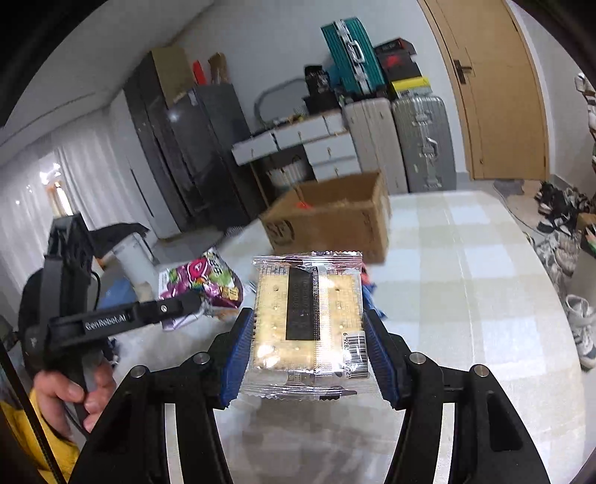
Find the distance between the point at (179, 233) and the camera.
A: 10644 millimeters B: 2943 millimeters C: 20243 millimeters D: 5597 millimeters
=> B
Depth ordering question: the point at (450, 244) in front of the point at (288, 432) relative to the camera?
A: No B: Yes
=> A
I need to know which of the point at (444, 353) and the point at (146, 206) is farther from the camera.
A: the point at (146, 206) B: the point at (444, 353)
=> A
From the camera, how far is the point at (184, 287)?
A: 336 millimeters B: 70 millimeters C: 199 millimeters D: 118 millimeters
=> C
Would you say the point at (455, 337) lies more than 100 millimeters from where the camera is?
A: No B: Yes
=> B
